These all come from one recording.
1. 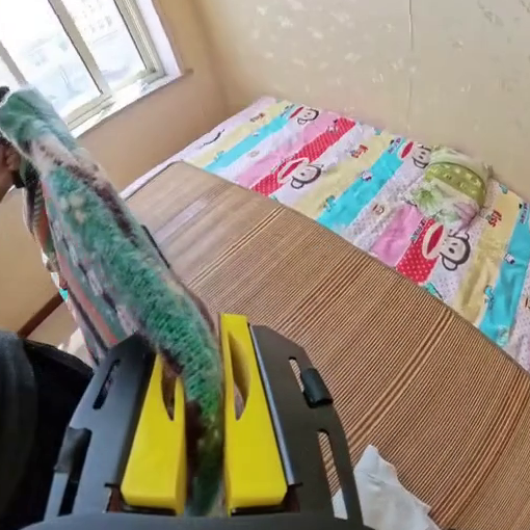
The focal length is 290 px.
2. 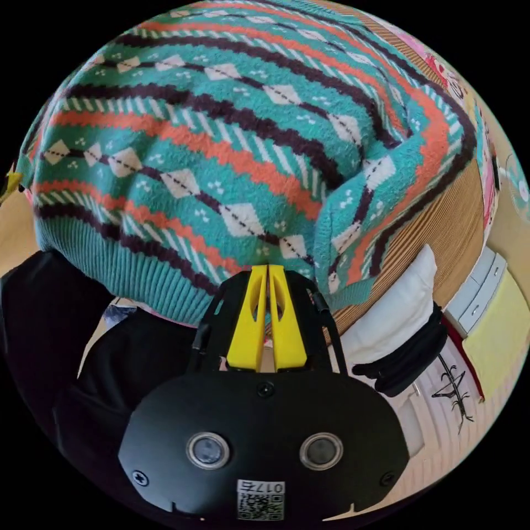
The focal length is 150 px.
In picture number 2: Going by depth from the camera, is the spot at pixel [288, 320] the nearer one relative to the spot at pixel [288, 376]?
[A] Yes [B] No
[B]
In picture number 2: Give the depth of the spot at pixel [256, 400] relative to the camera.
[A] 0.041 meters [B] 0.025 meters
[A]
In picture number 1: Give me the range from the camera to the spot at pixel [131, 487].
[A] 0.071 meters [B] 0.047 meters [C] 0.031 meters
[B]
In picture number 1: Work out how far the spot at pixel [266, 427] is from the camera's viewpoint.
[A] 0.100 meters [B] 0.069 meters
[B]
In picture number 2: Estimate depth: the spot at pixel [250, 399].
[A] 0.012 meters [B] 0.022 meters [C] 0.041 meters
[C]
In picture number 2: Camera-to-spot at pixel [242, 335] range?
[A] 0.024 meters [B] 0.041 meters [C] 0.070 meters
[C]
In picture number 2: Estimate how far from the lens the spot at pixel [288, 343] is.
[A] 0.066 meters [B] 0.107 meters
[A]
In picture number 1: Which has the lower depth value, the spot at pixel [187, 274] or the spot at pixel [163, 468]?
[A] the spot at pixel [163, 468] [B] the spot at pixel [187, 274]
[A]
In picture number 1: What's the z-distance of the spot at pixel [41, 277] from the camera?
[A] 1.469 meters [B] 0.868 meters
[A]
